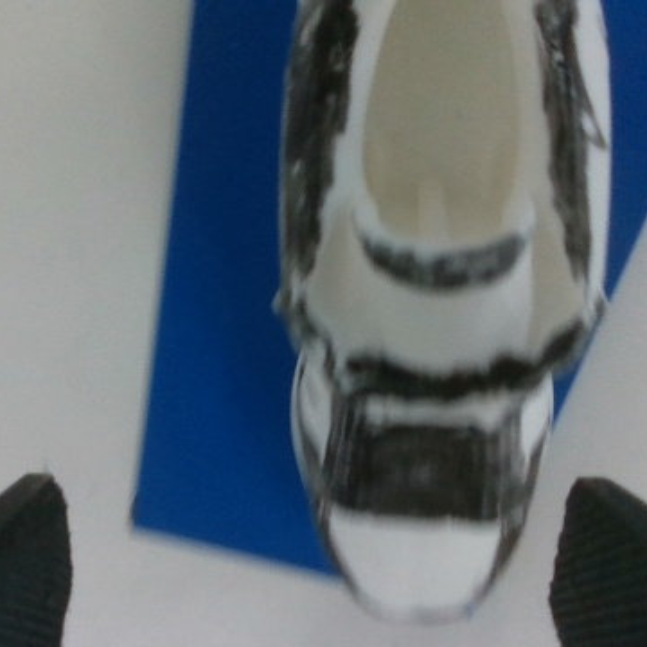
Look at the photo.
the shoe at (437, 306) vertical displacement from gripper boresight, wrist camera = up 2.1 cm
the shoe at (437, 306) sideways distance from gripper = right 2.5 cm
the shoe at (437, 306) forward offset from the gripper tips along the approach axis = 4.1 cm
